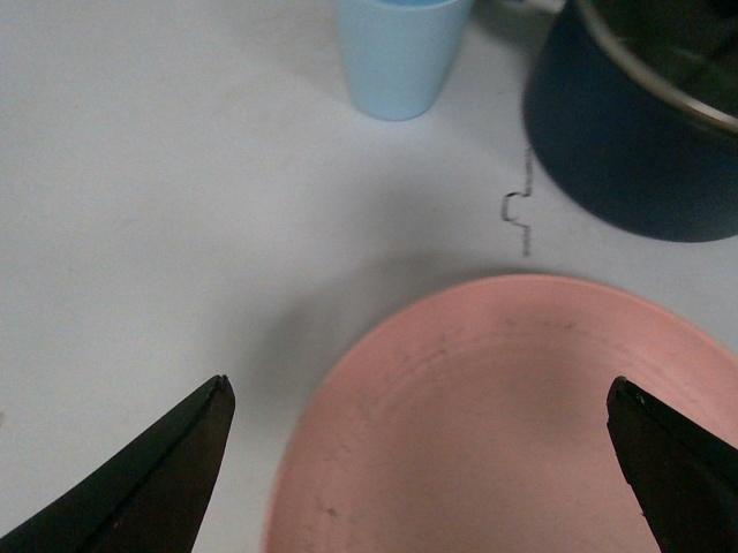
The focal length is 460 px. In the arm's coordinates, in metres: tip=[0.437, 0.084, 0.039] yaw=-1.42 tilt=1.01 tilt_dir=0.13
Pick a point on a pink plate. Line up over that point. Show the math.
Pink plate: pixel (454, 434)
Spot straight below the gripper: (375, 450)
Error right in the picture ≈ 0.036 m
Error up in the picture ≈ 0.008 m
Picture right, in the arm's axes = (cos(yaw), sin(yaw)) = (cos(-1.42), sin(-1.42)) = (0.150, -0.989)
Picture up, in the arm's axes = (-sin(yaw), cos(yaw)) = (0.989, 0.150)
Move = error right × picture right + error up × picture up = 0.036 × (0.150, -0.989) + 0.008 × (0.989, 0.150) = (0.013, -0.034) m
Target = tip + move = (0.437, 0.084) + (0.013, -0.034) = (0.450, 0.050) m
Length of the move = √(0.013² + (-0.034)²) = 0.036 m
Lined up before moving (within 0.02 m)? 0.036 ≥ 0.02, so no
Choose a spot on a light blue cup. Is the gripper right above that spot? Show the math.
Light blue cup: pixel (398, 43)
Spot straight below the gripper: (375, 450)
Error right in the picture ≈ 0.005 m
Error up in the picture ≈ 0.175 m
Picture right, in the arm's axes = (cos(yaw), sin(yaw)) = (cos(-1.42), sin(-1.42)) = (0.150, -0.989)
Picture up, in the arm's axes = (-sin(yaw), cos(yaw)) = (0.989, 0.150)
Move = error right × picture right + error up × picture up = 0.005 × (0.150, -0.989) + 0.175 × (0.989, 0.150) = (0.174, 0.021) m
Target = tip + move = (0.437, 0.084) + (0.174, 0.021) = (0.611, 0.105) m
Length of the move = √(0.174² + 0.021²) = 0.175 m
Lined up (within 0.02 m)? 0.175 ≥ 0.02, so no
